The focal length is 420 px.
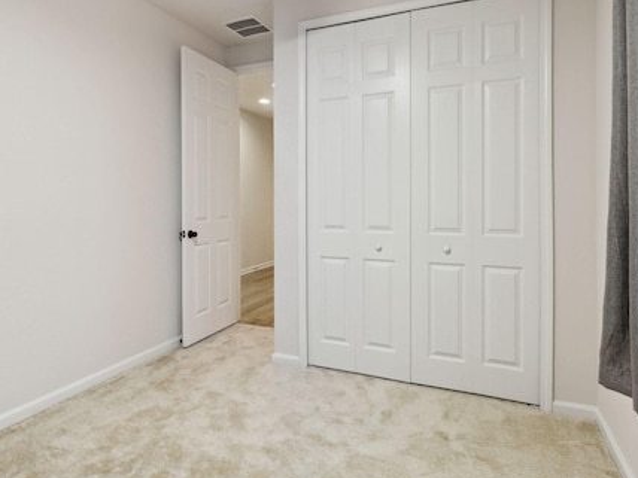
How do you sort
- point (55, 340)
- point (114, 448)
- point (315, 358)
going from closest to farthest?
point (114, 448) < point (55, 340) < point (315, 358)

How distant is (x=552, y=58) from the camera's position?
2195 mm

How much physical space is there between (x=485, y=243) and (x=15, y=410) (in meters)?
2.68

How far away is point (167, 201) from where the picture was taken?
3201mm

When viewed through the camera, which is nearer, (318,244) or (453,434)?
(453,434)

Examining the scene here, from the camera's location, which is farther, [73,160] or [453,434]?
[73,160]

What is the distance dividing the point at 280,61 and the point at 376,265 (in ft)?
5.05

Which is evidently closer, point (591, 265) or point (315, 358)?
point (591, 265)

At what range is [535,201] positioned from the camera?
2.28 m

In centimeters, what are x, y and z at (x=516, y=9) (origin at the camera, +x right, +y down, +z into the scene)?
(108, -126, 225)

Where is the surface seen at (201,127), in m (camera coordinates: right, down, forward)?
(-0.96, -0.92, 3.35)

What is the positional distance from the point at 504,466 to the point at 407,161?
1618 millimetres

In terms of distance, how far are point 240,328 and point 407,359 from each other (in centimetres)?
173

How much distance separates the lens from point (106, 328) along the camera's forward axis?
274cm

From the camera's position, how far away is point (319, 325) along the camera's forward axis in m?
2.88

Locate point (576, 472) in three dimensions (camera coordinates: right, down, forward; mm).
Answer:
(1060, 961, 1800)

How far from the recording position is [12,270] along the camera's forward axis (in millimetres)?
2173

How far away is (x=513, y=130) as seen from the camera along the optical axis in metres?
2.30

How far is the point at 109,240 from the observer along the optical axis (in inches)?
108

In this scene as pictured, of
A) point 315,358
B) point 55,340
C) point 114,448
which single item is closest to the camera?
point 114,448

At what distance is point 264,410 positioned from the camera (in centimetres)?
233

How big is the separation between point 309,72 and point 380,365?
1.99 m

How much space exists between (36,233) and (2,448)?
3.49ft
